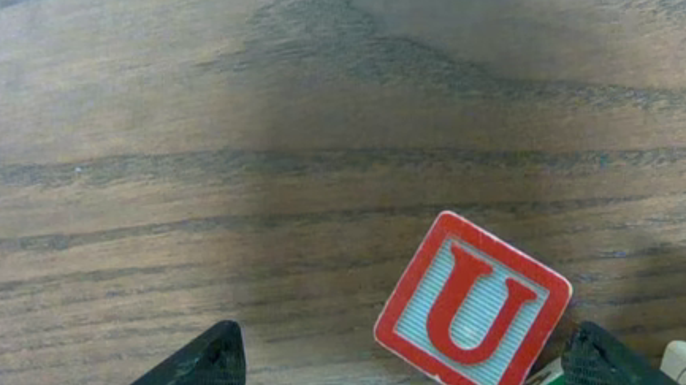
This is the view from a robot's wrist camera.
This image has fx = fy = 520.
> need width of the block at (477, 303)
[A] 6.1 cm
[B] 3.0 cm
B
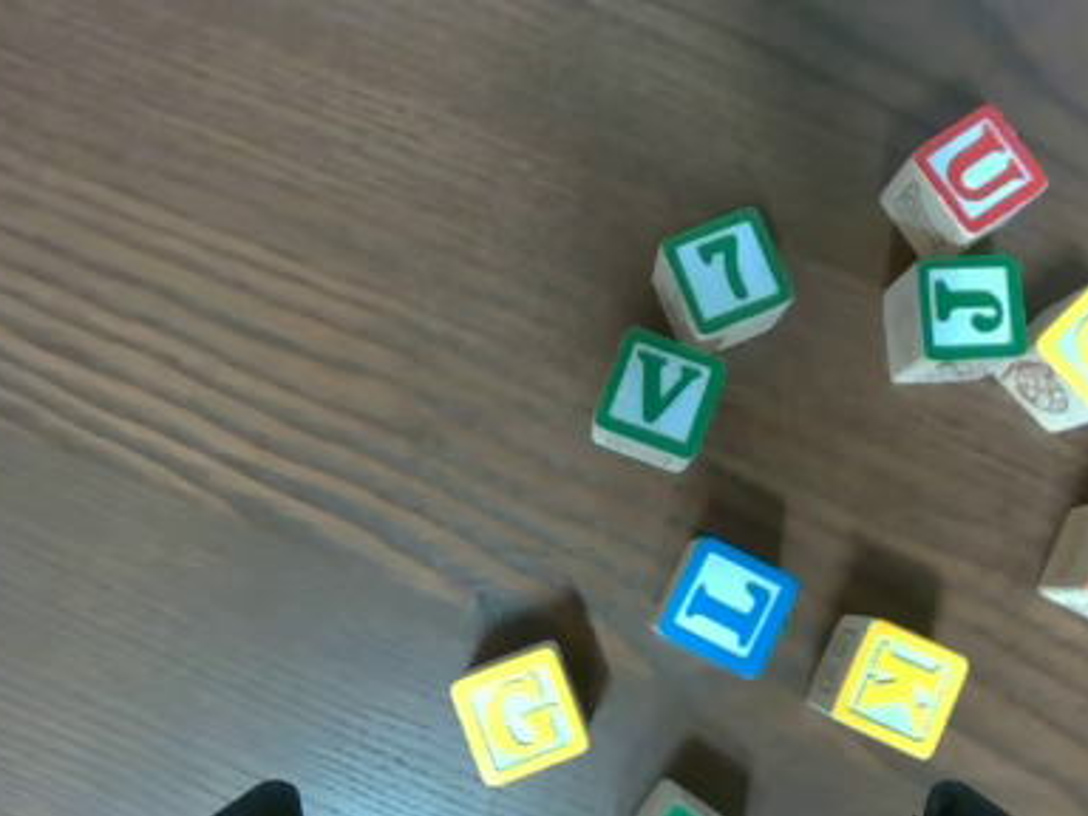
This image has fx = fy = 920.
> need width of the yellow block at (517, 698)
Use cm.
3.1 cm
